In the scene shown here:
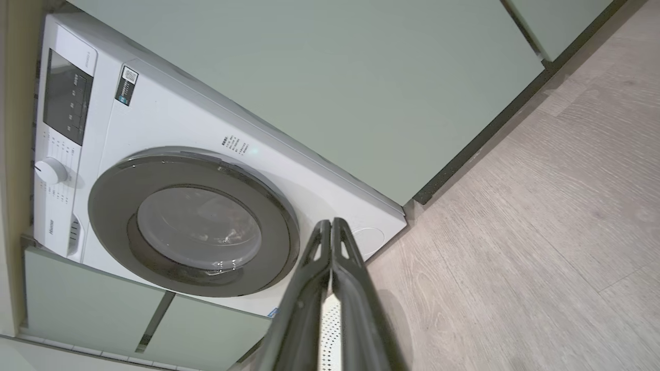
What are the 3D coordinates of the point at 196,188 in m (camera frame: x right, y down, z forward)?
(-0.307, 0.010, 0.569)

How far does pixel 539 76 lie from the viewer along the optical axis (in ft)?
1.70

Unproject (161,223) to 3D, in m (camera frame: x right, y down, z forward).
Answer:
(-0.434, 0.103, 0.635)

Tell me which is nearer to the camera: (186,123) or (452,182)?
(186,123)

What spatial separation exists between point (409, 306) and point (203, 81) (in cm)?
65.6

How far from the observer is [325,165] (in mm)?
578

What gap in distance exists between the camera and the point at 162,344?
3.094ft

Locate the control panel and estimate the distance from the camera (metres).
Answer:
(65, 98), 0.439 metres

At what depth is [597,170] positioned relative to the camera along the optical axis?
417mm

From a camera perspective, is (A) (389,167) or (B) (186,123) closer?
(B) (186,123)

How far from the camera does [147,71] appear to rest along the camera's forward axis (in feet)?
1.41

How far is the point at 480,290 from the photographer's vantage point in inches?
19.05

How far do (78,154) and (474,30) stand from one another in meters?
0.81

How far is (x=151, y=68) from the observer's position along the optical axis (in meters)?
0.43

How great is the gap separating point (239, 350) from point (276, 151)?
37.26 inches

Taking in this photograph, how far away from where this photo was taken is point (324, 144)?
538 mm

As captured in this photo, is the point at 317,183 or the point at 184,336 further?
the point at 184,336

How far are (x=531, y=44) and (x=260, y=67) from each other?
0.52m
